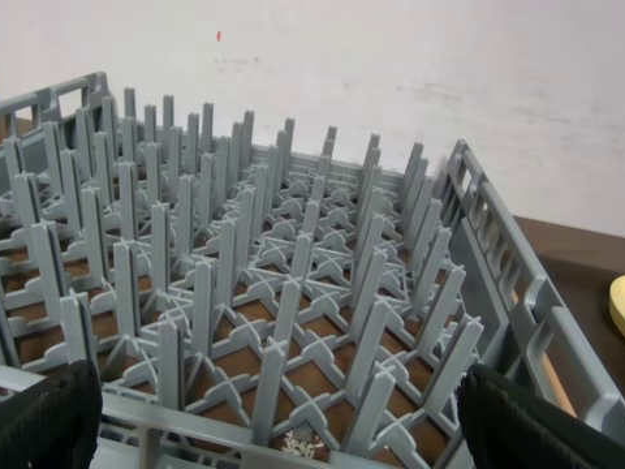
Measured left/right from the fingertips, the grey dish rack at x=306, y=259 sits 21mm to the right.
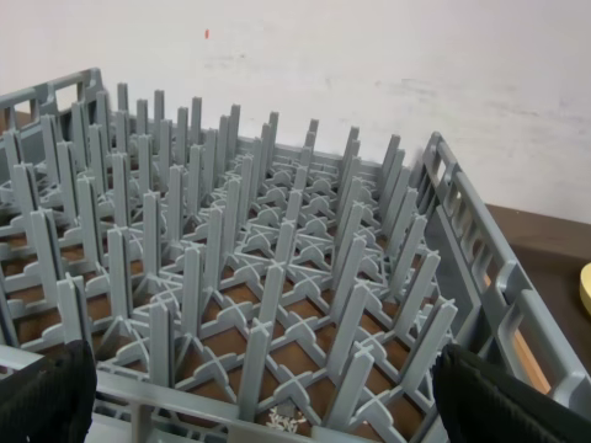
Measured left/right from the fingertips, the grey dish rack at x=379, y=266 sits 113mm to the right.
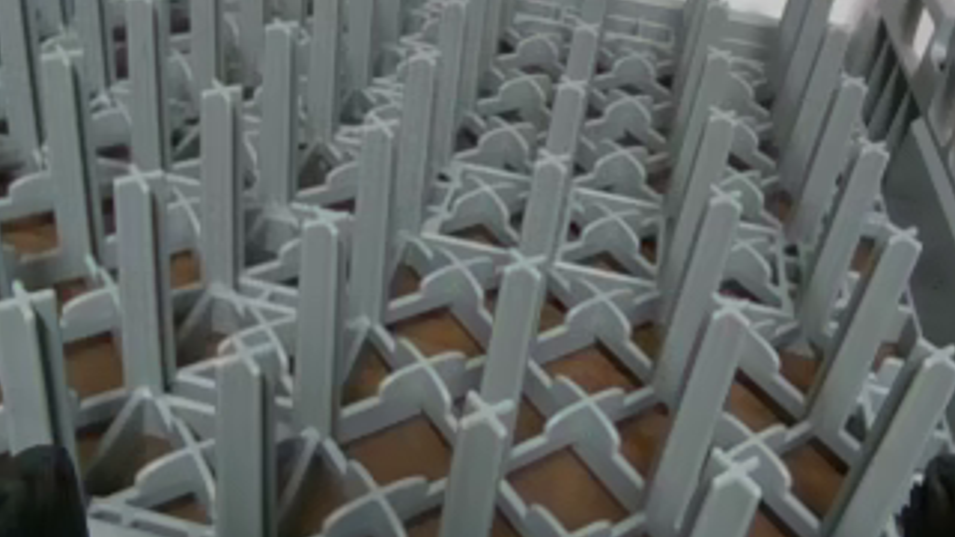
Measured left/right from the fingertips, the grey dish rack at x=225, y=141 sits 90mm to the left.
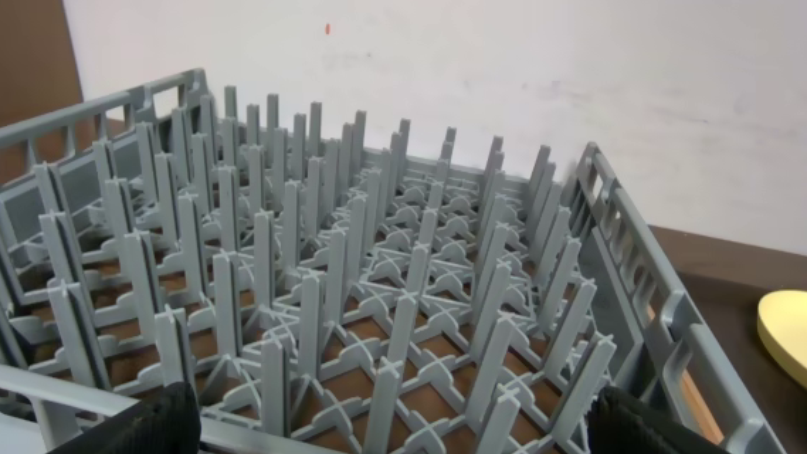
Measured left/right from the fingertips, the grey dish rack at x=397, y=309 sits 1mm to the right.
